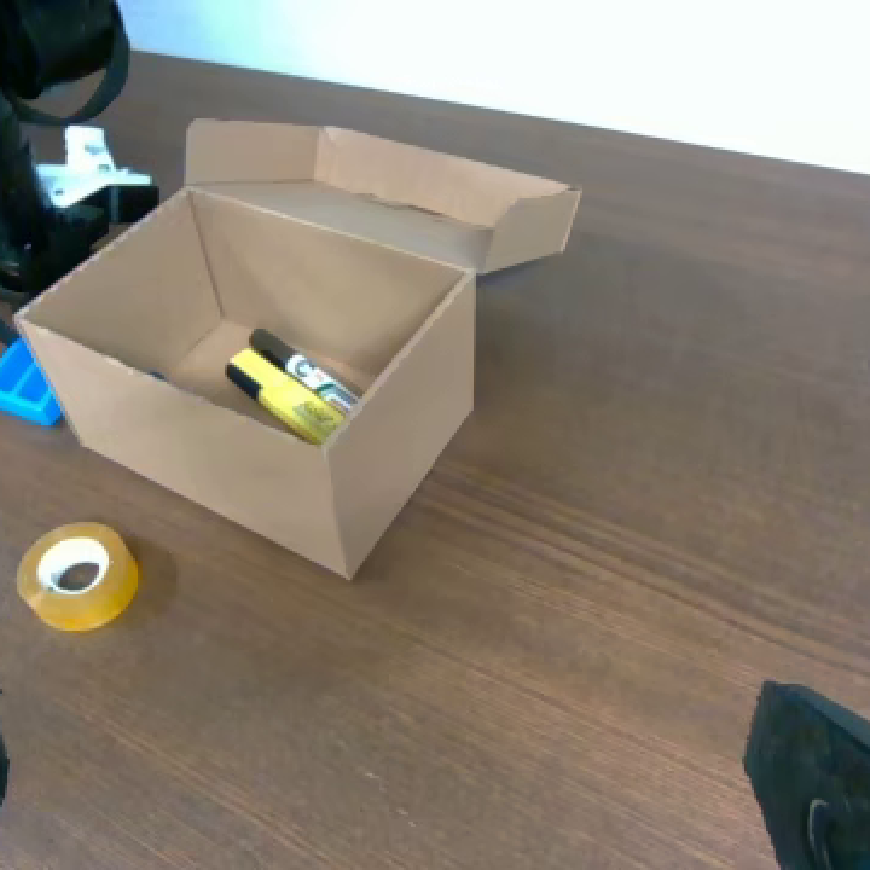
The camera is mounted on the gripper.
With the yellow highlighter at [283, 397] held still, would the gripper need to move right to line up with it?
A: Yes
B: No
B
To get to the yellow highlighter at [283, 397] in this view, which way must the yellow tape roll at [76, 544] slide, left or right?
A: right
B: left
A
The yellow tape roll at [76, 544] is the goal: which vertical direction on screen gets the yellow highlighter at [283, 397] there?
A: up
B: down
B
